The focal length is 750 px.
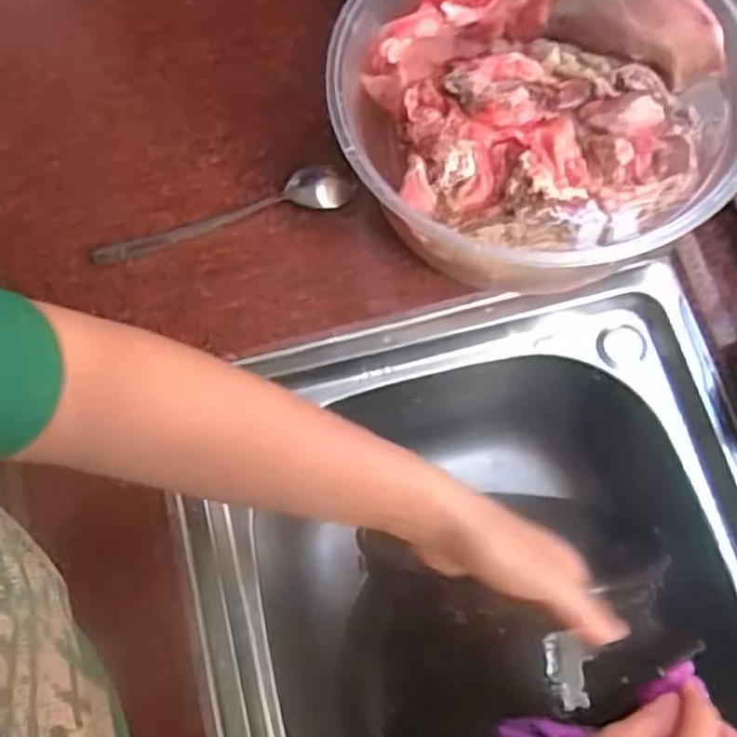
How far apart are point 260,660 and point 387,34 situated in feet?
1.495

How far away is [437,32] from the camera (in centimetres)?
56.9

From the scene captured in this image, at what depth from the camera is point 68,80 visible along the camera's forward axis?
26.02 inches

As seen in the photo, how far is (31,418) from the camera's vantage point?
34.0cm

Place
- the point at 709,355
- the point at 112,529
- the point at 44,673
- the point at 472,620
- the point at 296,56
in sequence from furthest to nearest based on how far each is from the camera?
1. the point at 296,56
2. the point at 709,355
3. the point at 112,529
4. the point at 472,620
5. the point at 44,673

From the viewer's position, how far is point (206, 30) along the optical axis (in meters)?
0.684

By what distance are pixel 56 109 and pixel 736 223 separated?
21.94 inches

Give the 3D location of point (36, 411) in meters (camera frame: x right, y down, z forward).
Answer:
(-0.153, 0.021, 0.341)

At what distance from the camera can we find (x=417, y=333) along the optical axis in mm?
568

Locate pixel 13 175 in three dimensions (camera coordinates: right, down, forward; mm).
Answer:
(-290, -156, 622)

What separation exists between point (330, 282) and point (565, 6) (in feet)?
0.827

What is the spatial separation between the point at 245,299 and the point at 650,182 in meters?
0.297

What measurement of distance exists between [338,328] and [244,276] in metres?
0.085

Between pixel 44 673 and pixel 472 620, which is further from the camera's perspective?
pixel 472 620

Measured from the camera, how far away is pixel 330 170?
2.001 ft

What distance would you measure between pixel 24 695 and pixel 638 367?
18.95 inches

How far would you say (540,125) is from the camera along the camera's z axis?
1.742ft

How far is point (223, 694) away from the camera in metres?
0.476

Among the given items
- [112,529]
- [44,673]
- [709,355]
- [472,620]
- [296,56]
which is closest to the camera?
[44,673]

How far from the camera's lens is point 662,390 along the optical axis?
22.73 inches

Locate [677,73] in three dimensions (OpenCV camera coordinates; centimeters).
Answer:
(20.9, -19.8, 52.8)

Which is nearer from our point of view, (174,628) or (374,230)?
(174,628)

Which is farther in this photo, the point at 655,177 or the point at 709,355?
the point at 709,355
